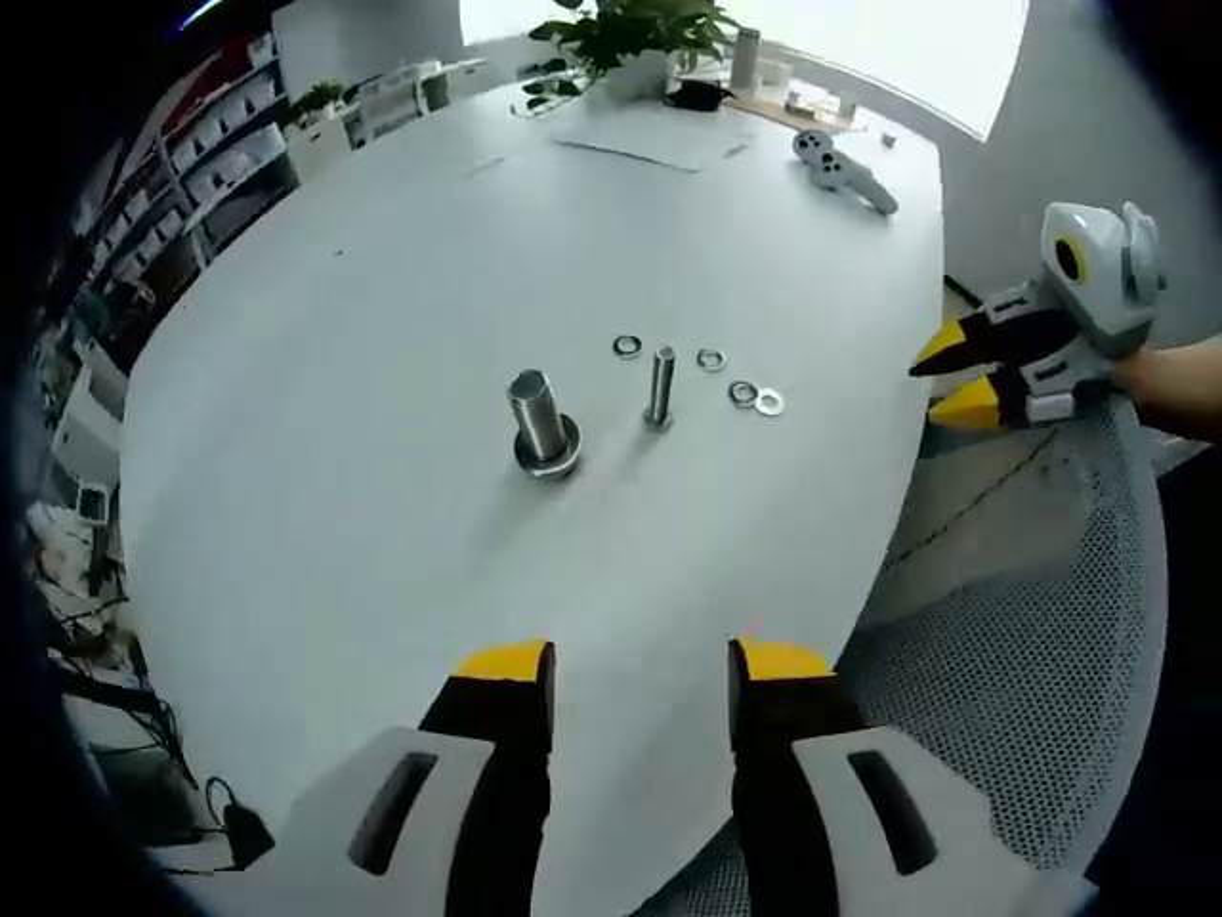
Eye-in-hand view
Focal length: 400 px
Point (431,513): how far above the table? 0.0 centimetres
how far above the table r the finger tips 7.0 centimetres
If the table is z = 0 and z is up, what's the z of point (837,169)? 3.4 centimetres
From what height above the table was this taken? 20.4 centimetres
